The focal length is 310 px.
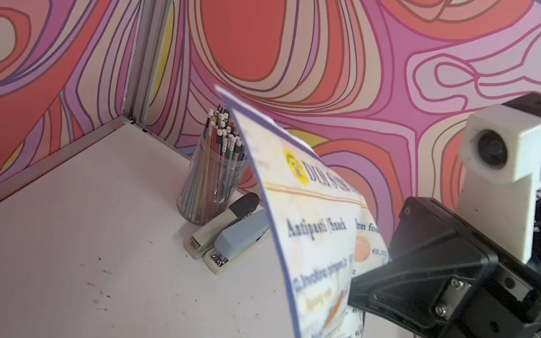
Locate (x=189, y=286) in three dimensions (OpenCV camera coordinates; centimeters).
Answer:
(-12.0, 16.6, 46.0)

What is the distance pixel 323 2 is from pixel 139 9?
12.42 inches

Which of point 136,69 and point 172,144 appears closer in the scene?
point 136,69

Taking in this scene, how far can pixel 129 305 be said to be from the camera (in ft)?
1.339

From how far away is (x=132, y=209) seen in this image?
20.20 inches

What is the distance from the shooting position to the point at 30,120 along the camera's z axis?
1.552ft

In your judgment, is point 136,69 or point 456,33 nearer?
point 456,33

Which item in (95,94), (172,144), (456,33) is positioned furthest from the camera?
(172,144)

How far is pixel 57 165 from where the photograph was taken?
518 mm

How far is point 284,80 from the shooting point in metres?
0.577

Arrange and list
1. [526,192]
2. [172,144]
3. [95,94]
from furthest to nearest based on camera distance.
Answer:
1. [172,144]
2. [95,94]
3. [526,192]

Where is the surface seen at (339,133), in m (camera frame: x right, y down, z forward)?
(0.133, -0.060, 0.589)

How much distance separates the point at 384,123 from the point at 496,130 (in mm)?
401

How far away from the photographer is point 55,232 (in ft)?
1.428

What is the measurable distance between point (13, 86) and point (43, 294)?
0.815ft

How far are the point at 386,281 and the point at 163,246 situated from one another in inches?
15.54

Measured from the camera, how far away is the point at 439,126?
1.728ft

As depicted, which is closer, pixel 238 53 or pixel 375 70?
pixel 375 70

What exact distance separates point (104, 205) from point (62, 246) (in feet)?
0.281

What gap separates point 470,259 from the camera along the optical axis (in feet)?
0.575

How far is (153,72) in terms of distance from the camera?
2.136ft

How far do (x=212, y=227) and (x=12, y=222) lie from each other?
256mm

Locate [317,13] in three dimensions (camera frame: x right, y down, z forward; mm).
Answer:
(78, -230, 513)
